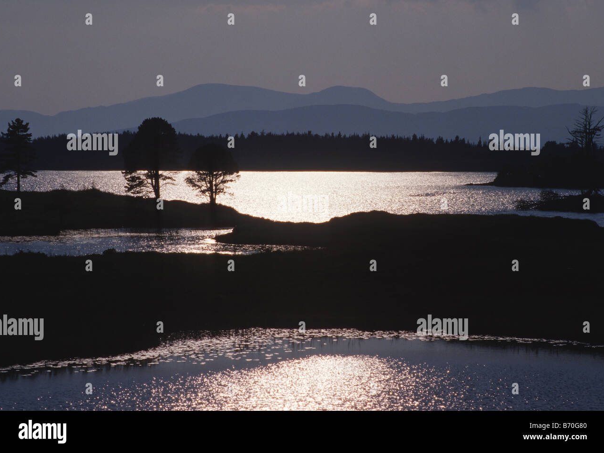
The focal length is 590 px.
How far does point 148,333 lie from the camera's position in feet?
91.7

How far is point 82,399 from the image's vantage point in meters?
18.9

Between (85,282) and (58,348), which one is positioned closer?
(58,348)

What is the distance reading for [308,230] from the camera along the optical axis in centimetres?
6425

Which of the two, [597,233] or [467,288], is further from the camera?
[597,233]

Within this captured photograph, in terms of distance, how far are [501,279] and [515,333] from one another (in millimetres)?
10334

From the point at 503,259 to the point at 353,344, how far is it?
2192cm

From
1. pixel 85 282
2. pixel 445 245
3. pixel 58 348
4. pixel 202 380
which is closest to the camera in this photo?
pixel 202 380

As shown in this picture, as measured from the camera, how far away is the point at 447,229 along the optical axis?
186 feet

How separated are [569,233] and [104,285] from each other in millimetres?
41090

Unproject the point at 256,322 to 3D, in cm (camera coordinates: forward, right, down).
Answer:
(3008, -234, 489)

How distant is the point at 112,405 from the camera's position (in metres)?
18.5

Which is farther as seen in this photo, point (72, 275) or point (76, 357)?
point (72, 275)

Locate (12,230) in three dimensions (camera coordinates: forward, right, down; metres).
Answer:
(73.54, -36.11, 0.50)

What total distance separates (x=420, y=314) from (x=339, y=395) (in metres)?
12.7

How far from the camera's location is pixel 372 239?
5405 cm

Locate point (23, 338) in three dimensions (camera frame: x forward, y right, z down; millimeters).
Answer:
(26593, -12546, 5026)

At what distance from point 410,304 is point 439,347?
6.81m

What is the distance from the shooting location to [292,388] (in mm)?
20610

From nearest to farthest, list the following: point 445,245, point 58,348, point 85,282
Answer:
1. point 58,348
2. point 85,282
3. point 445,245

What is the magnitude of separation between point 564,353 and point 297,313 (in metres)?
13.3

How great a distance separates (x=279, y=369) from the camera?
2274 centimetres
